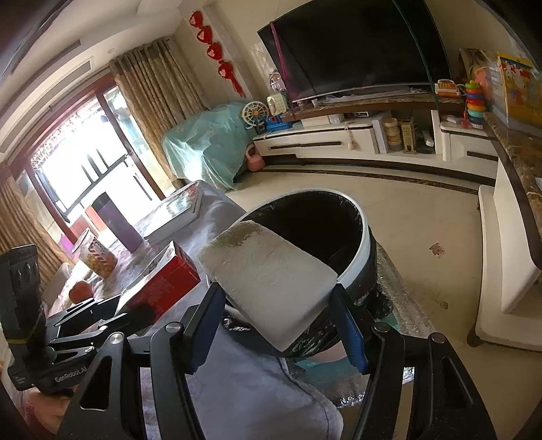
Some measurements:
Input: What's the distance to the spot at x=227, y=101 from the camera position? In cm, please. Reply in plain English.
Output: Looks like 202.0 centimeters.
Input: What's the distance to the spot at x=105, y=288 from the camera position? In cm, please. Reply in plain English.
Output: Looks like 43.3 centimeters.
Input: What's the distance to the spot at x=141, y=159 from the camera position? In cm, please. Reply in plain English.
Output: Looks like 213.0 centimeters.
Input: What's the distance to the spot at x=317, y=302 from the camera position? In cm, please. Reply in plain English.
Output: Looks like 9.6 centimeters.
Input: What's the distance to the spot at x=453, y=253 from the camera position? In cm, please. Reply in plain English.
Output: Looks like 57.0 centimeters.
Input: What's the distance to the spot at x=421, y=244 from the camera position? In cm, please. Reply in plain English.
Output: Looks like 67.7 centimeters.
